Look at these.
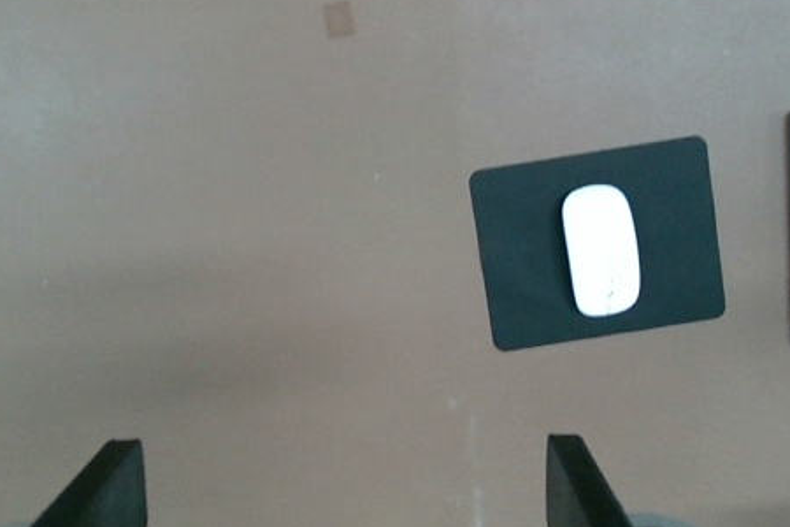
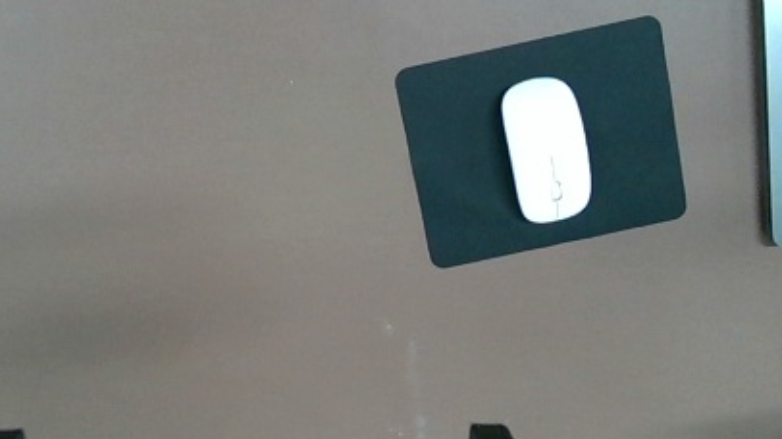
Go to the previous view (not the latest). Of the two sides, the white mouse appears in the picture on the right.
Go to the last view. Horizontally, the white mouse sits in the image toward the right.
